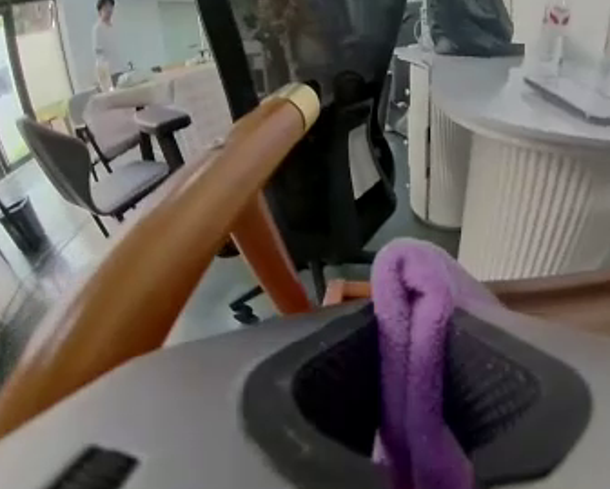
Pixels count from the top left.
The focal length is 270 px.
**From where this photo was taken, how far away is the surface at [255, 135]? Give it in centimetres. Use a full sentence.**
The z-distance from the camera to the surface at [255, 135] is 11.4 centimetres.

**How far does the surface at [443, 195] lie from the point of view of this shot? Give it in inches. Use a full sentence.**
Looking through the camera, the surface at [443, 195] is about 36.7 inches away.

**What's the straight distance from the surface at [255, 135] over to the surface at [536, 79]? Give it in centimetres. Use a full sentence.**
From the surface at [255, 135] to the surface at [536, 79] it is 36.7 centimetres.

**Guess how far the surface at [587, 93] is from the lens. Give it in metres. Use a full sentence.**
The surface at [587, 93] sits 0.164 metres from the camera.

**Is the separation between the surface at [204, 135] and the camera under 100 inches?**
Yes.

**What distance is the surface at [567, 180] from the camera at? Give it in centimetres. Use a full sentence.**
The range from the camera to the surface at [567, 180] is 21.2 centimetres.

